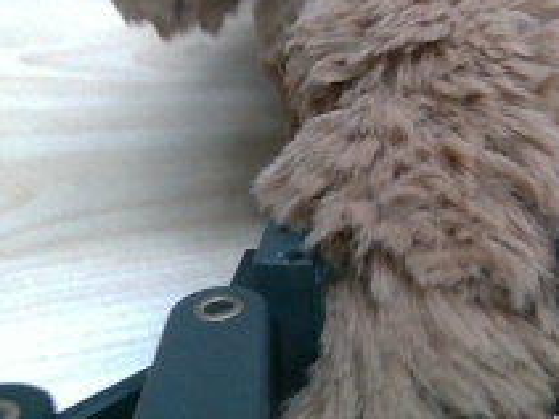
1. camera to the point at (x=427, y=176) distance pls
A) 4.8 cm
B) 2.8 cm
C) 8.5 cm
C)
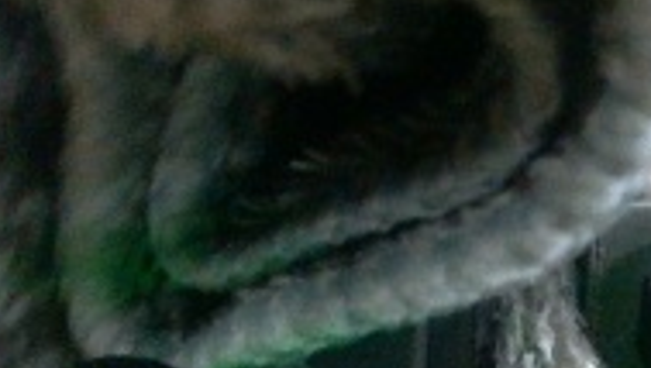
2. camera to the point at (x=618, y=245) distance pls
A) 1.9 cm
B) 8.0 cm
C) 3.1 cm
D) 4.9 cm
B)
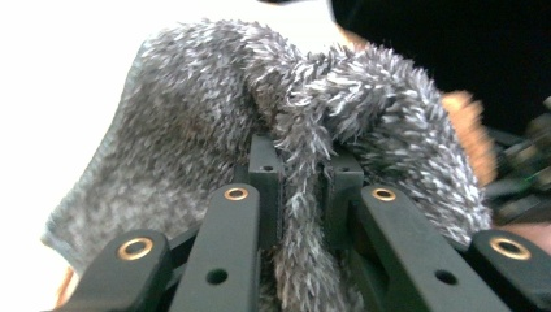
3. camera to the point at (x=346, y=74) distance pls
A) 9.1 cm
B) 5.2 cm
A)
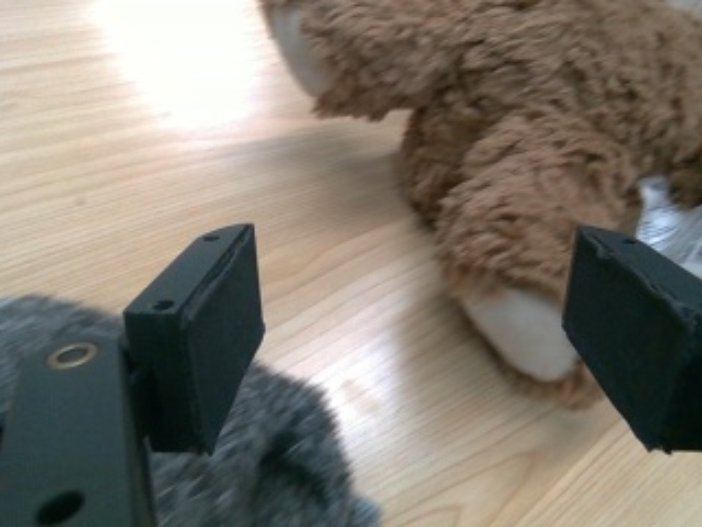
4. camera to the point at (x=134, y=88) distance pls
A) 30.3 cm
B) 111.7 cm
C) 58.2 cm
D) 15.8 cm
A)
